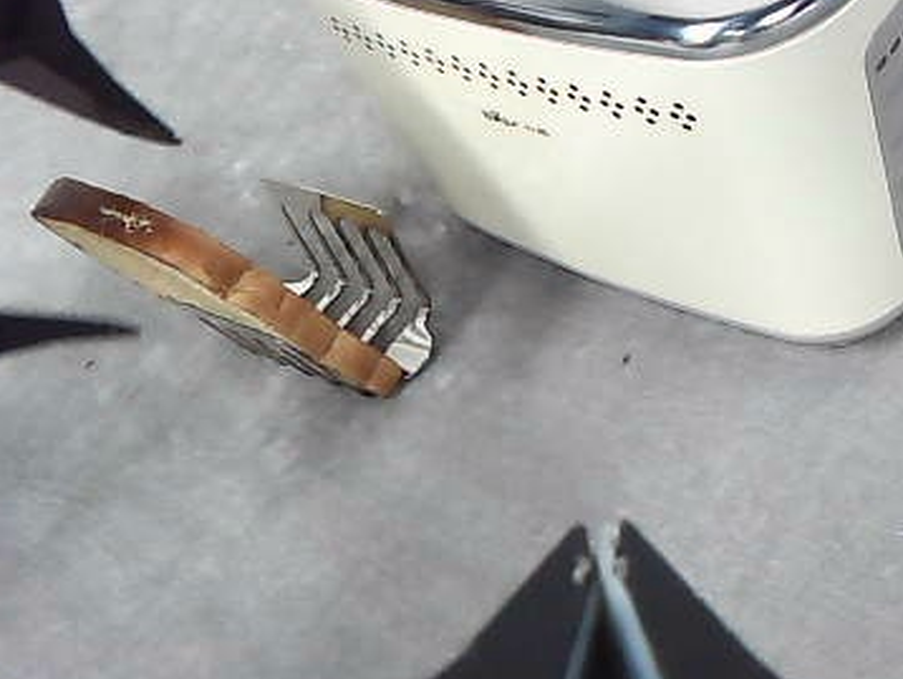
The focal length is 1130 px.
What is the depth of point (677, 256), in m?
0.435
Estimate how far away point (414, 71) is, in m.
0.423
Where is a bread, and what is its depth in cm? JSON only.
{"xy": [160, 251], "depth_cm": 41.0}
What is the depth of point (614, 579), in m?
0.113
